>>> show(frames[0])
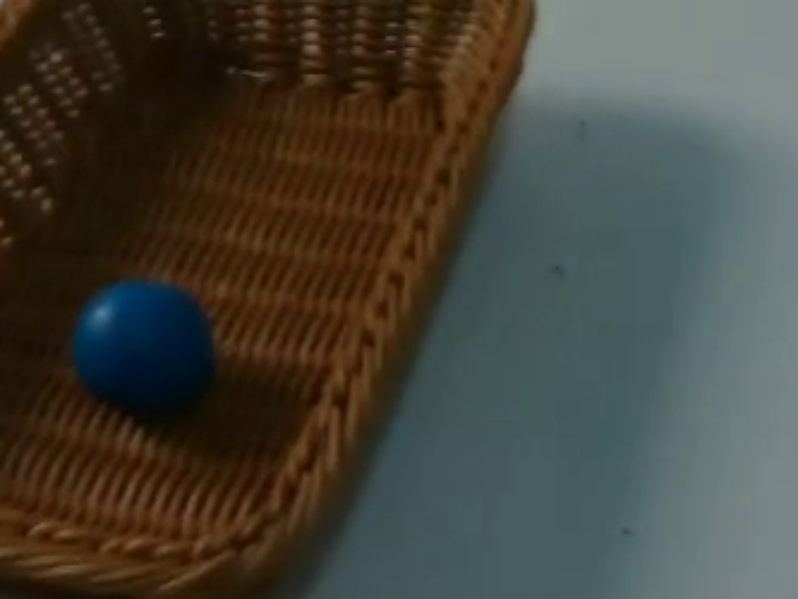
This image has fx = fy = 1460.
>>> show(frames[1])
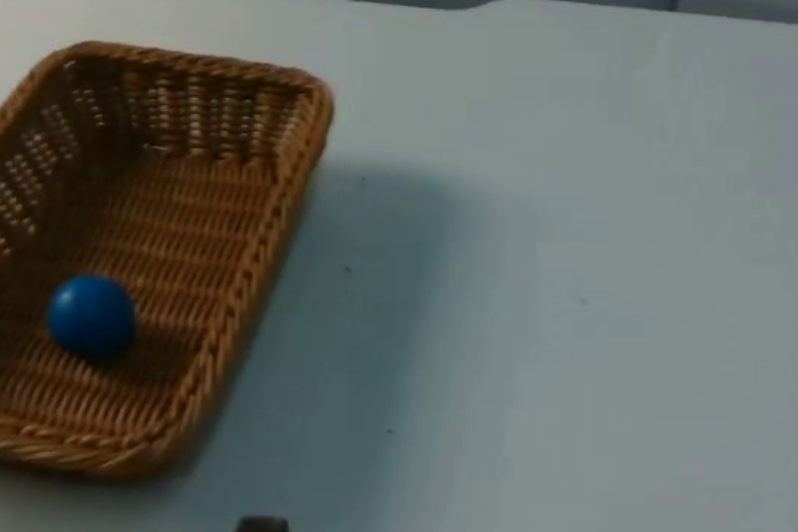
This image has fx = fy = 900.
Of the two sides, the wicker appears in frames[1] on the left.
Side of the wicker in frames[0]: left.
